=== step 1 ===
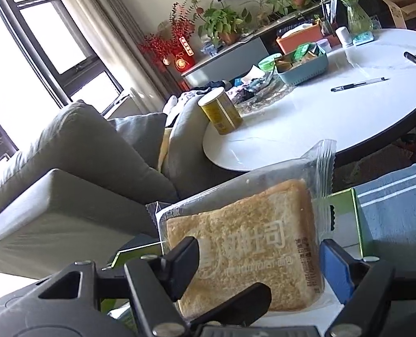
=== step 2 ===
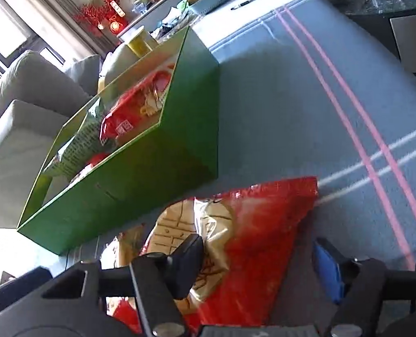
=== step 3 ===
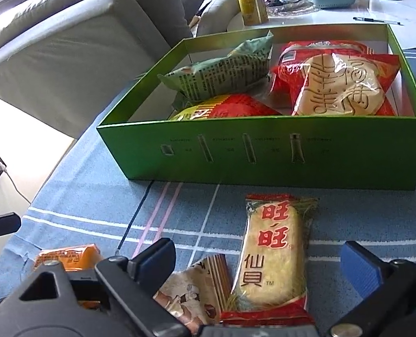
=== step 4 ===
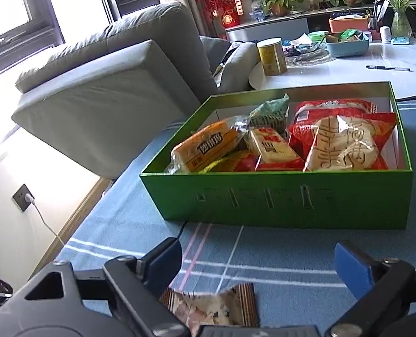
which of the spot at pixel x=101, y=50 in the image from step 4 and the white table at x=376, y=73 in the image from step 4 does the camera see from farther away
the white table at x=376, y=73 in the image from step 4
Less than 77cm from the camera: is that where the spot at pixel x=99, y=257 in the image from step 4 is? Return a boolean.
true
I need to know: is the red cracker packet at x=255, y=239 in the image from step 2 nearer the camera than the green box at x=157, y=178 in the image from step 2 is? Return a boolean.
true
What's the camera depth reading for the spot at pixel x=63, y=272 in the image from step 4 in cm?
8.2cm
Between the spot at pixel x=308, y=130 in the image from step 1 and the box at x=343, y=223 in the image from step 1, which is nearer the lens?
the box at x=343, y=223 in the image from step 1
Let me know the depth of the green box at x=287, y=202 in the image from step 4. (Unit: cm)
26.5cm
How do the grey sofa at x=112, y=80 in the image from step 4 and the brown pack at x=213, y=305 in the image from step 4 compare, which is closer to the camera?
the brown pack
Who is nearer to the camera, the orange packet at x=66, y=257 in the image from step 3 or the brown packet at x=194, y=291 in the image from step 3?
the brown packet
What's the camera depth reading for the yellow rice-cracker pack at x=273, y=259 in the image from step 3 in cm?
16.9cm
